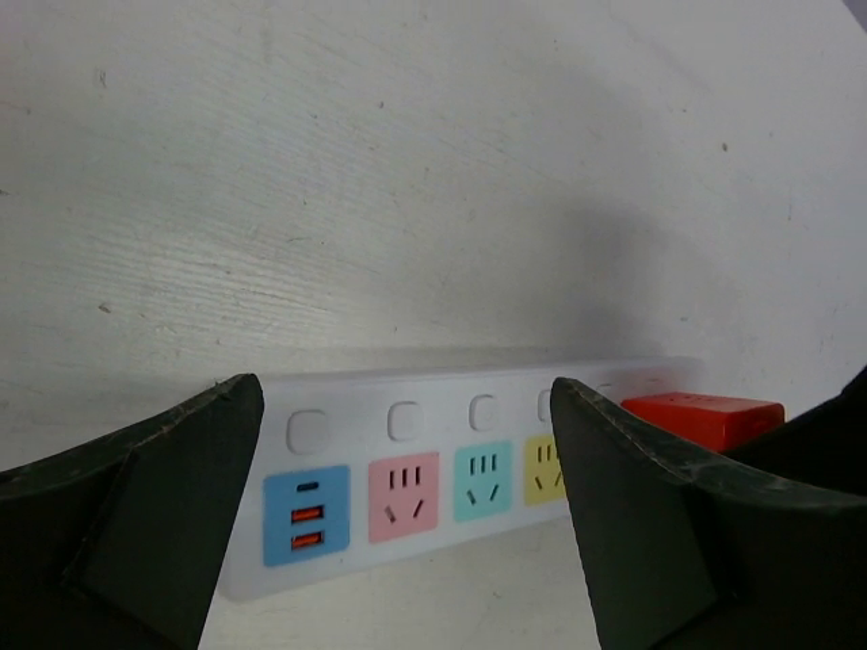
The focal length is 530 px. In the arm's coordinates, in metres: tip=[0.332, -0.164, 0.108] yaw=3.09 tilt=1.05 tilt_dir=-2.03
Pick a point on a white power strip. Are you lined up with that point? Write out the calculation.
White power strip: at (381, 467)
Spot straight below the gripper: (313, 379)
Error right in the picture ~ 0.028 m
Error up in the picture ~ -0.037 m
Picture right, in the arm's axes = (cos(yaw), sin(yaw)) = (cos(3.09), sin(3.09)) = (-0.999, 0.052)
Picture up, in the arm's axes = (-sin(yaw), cos(yaw)) = (-0.052, -0.999)
Move = error right * picture right + error up * picture up = 0.028 * (-0.999, 0.052) + (-0.037) * (-0.052, -0.999) = (-0.026, 0.038) m
New position = tip + move = (0.332, -0.164) + (-0.026, 0.038) = (0.306, -0.126) m
Distance to move = sqrt((-0.026)**2 + 0.038**2) = 0.046 m
Lined up (within 0.02 m)? 0.046 >= 0.02, so no
